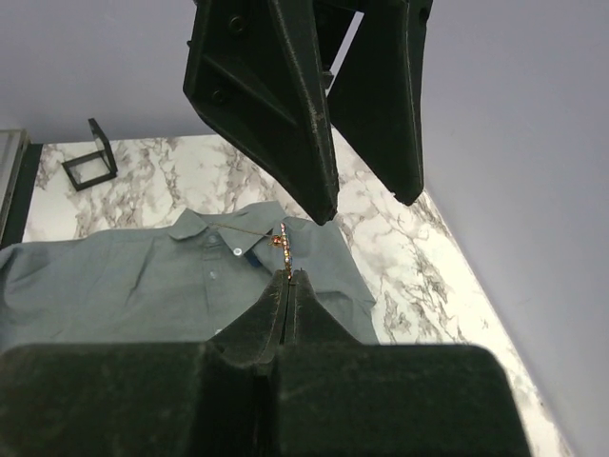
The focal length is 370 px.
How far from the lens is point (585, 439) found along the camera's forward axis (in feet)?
1.575

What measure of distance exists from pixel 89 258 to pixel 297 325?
551mm

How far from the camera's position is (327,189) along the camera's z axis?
13.4 centimetres

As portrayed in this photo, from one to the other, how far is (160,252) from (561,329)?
0.568 metres

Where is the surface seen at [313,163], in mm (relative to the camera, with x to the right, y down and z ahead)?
(2, -24, 134)

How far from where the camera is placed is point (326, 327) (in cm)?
8.9

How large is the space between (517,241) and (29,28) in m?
0.806

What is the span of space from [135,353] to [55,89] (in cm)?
78.4

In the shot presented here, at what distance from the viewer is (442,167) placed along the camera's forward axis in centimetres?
70.7

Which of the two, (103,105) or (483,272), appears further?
(103,105)

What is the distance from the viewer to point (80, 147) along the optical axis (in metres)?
0.687

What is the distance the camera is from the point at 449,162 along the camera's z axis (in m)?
0.685

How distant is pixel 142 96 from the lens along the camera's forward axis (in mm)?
688

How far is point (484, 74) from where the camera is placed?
0.581 metres

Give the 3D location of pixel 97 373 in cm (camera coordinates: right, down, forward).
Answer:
(-1.8, 1.3, 3.3)

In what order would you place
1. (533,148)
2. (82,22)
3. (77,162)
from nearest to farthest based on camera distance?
(533,148) < (82,22) < (77,162)

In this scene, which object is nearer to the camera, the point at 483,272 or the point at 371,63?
the point at 371,63
